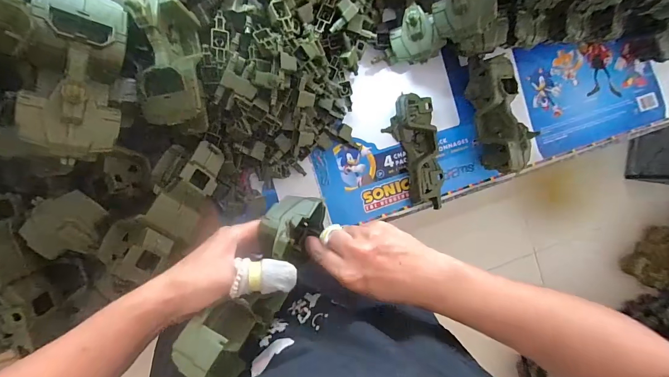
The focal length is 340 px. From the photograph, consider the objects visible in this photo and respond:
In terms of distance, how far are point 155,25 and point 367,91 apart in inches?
11.99

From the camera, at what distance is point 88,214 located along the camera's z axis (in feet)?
1.280

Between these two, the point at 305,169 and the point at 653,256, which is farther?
the point at 653,256

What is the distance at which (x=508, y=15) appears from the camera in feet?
1.606

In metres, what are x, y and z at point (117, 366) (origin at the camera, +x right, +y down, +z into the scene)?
(-0.163, 0.134, 0.253)

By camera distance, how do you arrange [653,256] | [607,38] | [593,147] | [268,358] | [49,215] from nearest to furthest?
[268,358]
[49,215]
[607,38]
[593,147]
[653,256]

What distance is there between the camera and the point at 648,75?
597 millimetres

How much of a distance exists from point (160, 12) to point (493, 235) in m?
1.514

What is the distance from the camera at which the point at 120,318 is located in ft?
0.812

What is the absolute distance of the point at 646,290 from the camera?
4.578 ft

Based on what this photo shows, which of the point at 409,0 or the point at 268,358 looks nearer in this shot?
the point at 268,358

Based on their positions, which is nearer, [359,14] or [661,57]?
[359,14]

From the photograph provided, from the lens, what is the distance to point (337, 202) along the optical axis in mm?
541

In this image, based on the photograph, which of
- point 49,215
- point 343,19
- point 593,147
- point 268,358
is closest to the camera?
point 268,358

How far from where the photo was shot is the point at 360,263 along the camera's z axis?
266 millimetres

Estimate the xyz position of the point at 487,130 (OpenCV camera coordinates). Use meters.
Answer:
(0.245, -0.093, 0.537)

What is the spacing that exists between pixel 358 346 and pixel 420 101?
39.3 centimetres

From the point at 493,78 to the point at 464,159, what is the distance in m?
0.138

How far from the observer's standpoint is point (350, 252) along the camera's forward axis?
0.903ft

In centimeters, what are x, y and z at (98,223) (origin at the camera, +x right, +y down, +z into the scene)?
(-27.9, 4.2, 39.6)

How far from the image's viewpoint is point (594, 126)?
0.592m

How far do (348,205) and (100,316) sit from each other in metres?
0.360

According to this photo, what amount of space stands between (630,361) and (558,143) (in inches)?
16.74
